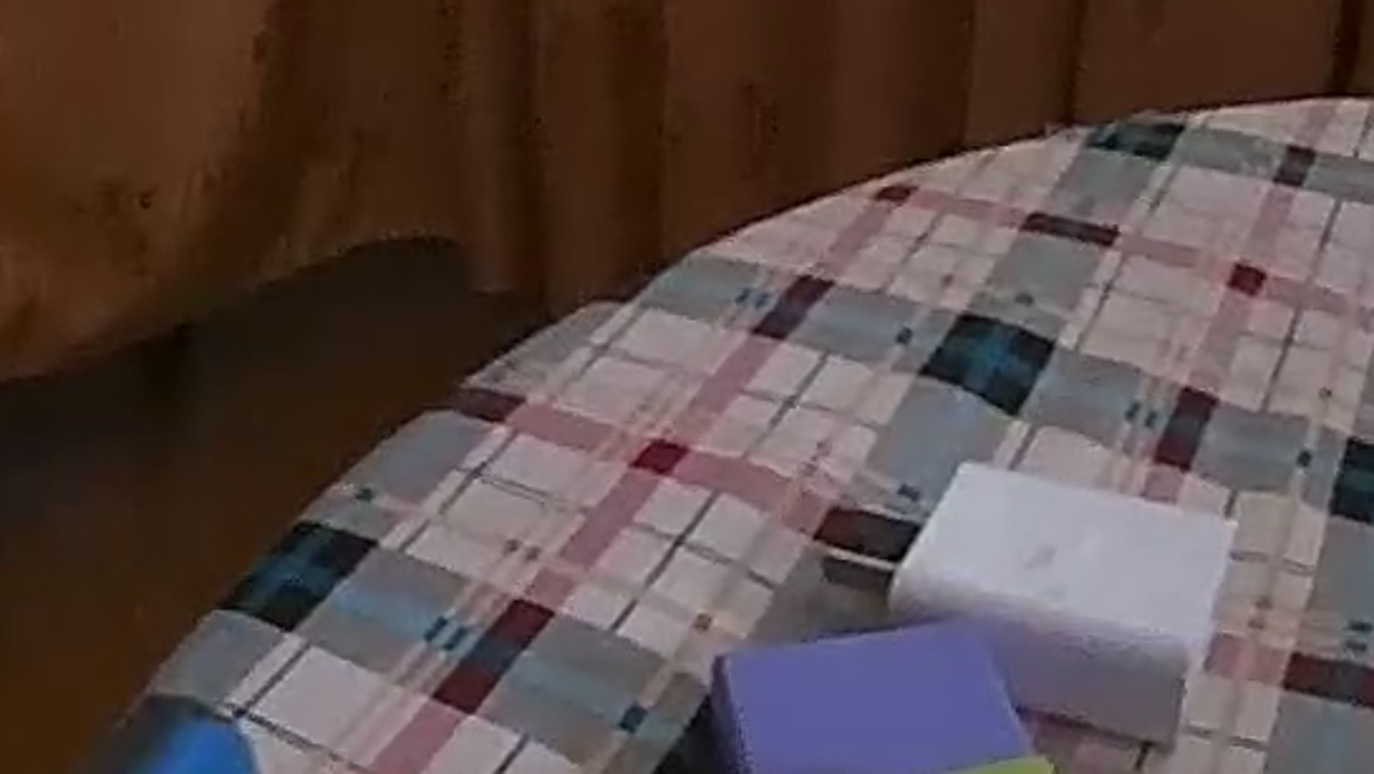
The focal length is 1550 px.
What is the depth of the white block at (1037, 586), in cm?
23.5
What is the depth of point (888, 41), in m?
0.893
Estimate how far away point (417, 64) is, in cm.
123.7
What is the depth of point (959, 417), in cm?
28.3
